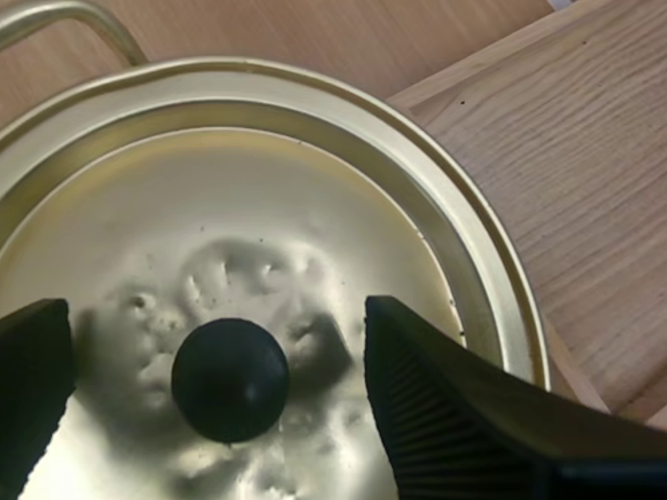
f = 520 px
1. Test: the lid knob width greater than 0.039 m?
Nope
2. How far is the lid knob from me, looking through this camera, in m? Leave out the unit.
0.104
